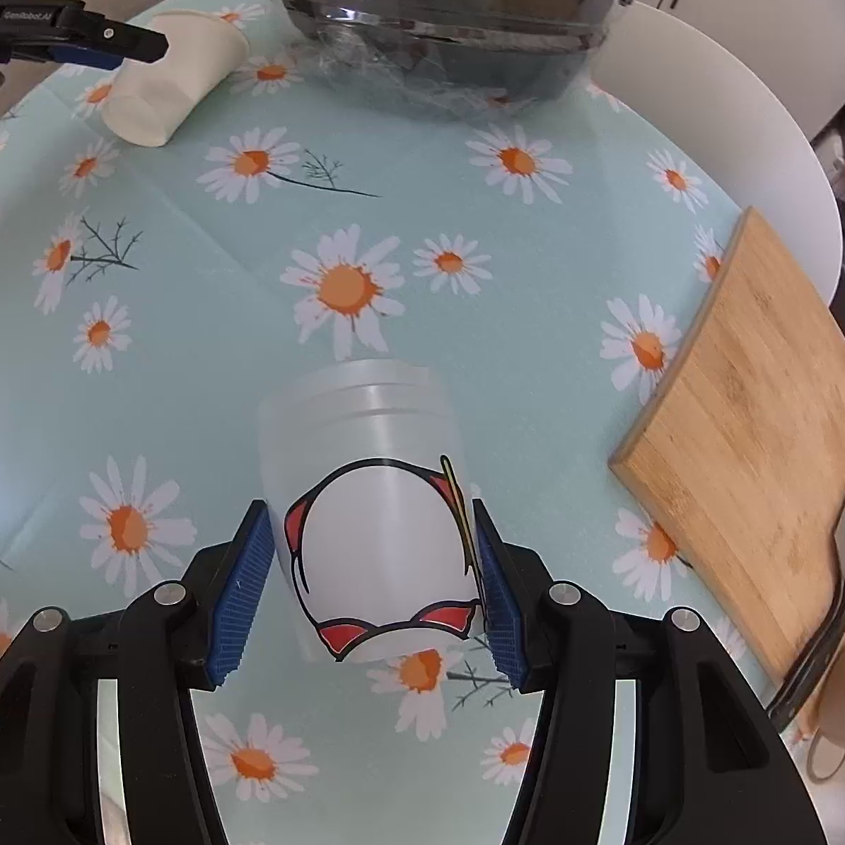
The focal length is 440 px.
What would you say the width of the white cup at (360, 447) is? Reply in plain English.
About 44 millimeters across.
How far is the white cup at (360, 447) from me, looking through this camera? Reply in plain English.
91 millimeters, roughly.
